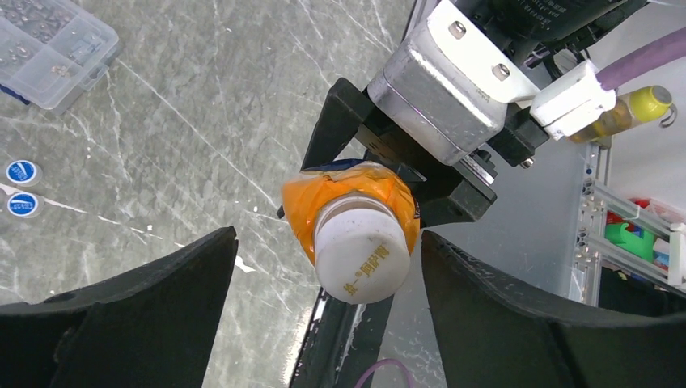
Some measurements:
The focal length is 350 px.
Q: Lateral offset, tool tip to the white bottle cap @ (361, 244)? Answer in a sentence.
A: The horizontal offset in the image from the tool tip to the white bottle cap @ (361, 244) is 13 mm to the right.
